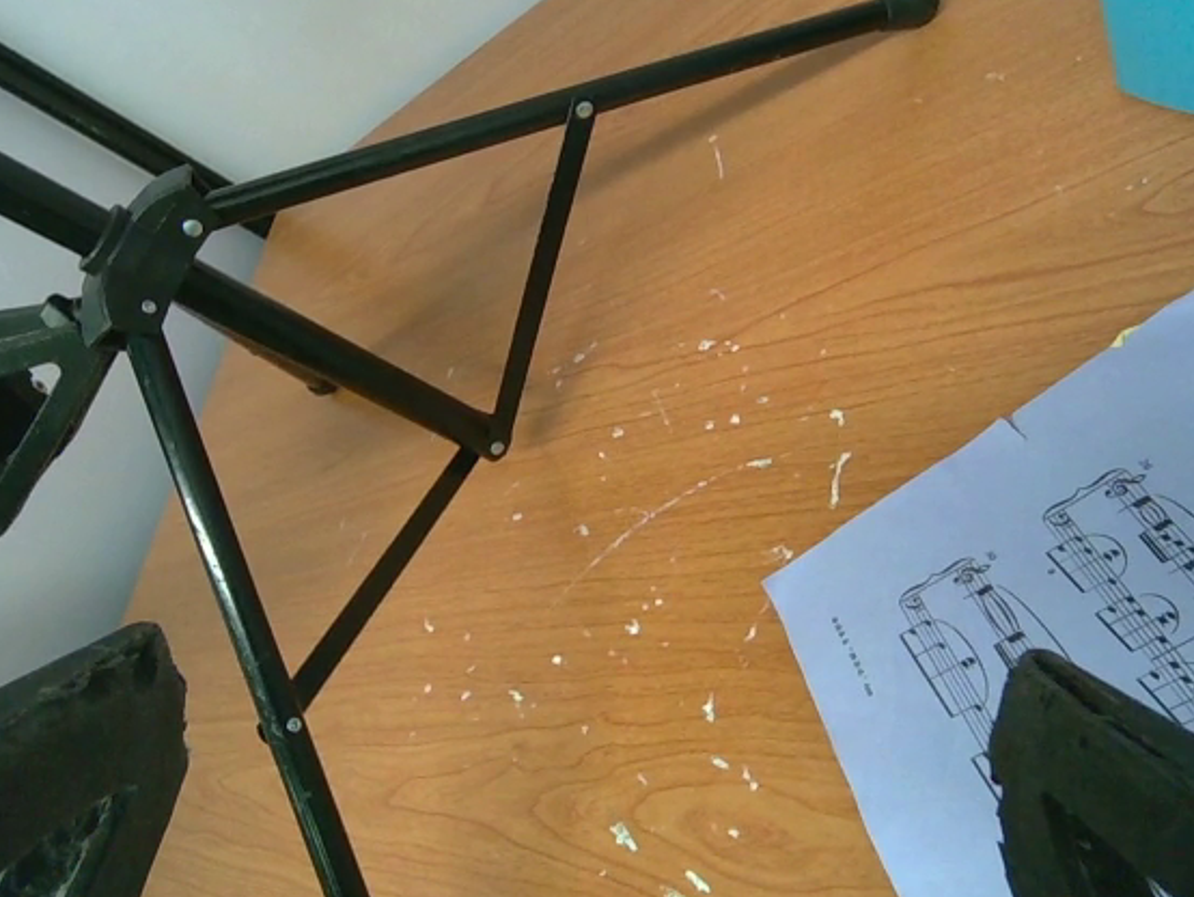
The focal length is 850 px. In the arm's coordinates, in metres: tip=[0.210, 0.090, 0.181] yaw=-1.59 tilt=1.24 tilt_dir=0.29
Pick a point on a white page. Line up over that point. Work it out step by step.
White page: pixel (1057, 604)
Going straight down, the gripper lands at: (1096, 843)
Offset right in the picture ≈ 0.010 m, ignoring height (the point only appears left of the landing spot because of the viewpoint)
Offset up in the picture ≈ 0.054 m
Picture right, in the arm's axes = (cos(yaw), sin(yaw)) = (cos(-1.59), sin(-1.59)) = (-0.019, -1.000)
Picture up, in the arm's axes = (-sin(yaw), cos(yaw)) = (1.000, -0.019)
Move = offset right * picture right + offset up * picture up = 0.010 * (-0.019, -1.000) + 0.054 * (1.000, -0.019) = (0.054, -0.011) m
Goal = tip + move = (0.210, 0.090) + (0.054, -0.011) = (0.264, 0.079) m
Length of the move = sqrt(0.054^2 + (-0.011)^2) = 0.055 m
Already lined up (within 0.02 m)? 0.055 >= 0.02, so no
